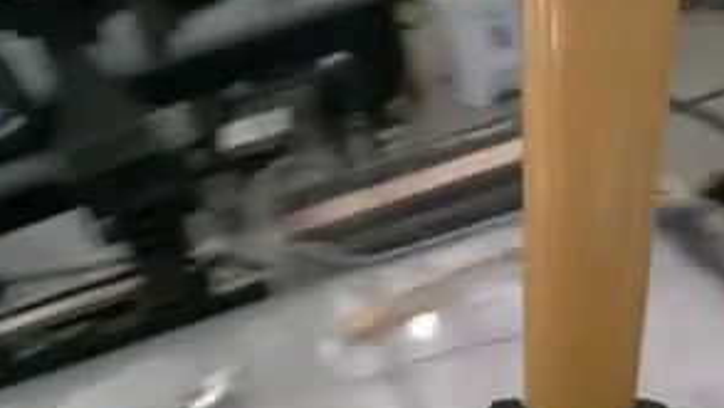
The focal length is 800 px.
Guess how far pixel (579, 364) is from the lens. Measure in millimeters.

94

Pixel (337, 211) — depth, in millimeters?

728

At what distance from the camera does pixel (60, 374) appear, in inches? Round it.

27

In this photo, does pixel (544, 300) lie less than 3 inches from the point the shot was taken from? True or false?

False.

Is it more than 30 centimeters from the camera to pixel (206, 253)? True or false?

True.

